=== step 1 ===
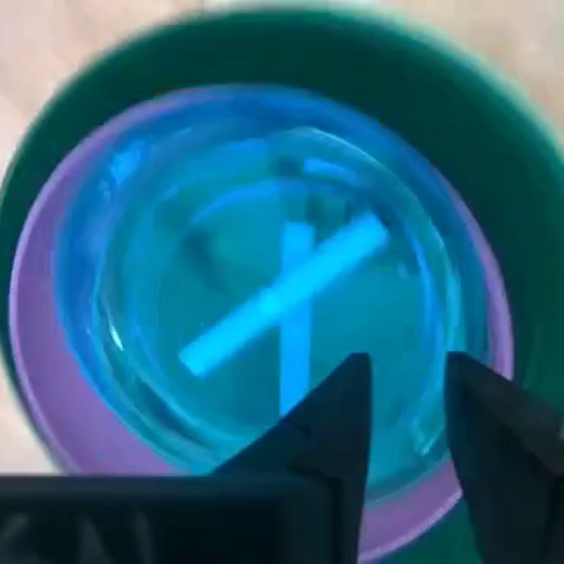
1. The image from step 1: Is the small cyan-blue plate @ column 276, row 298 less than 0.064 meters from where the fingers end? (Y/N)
N.
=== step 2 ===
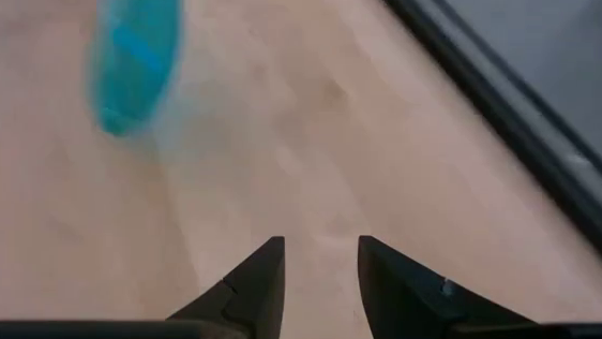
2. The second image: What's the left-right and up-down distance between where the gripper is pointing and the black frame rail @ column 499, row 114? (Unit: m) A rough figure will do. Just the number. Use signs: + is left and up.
-0.19, +0.01
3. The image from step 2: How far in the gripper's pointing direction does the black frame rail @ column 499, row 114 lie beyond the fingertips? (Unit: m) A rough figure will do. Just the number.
0.23
